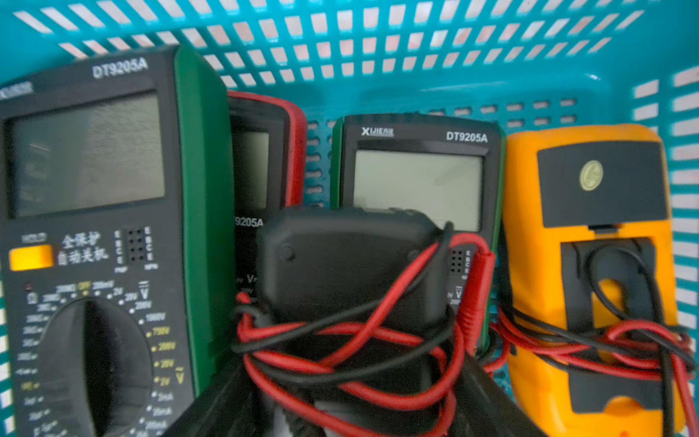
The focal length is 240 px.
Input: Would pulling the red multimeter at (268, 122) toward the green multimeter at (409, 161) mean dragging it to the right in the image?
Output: yes
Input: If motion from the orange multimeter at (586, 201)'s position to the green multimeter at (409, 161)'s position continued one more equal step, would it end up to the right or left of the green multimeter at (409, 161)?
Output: left
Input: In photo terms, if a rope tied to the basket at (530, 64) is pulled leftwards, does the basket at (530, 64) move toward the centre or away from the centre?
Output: toward the centre
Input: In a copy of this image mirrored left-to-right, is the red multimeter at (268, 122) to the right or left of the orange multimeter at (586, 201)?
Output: right
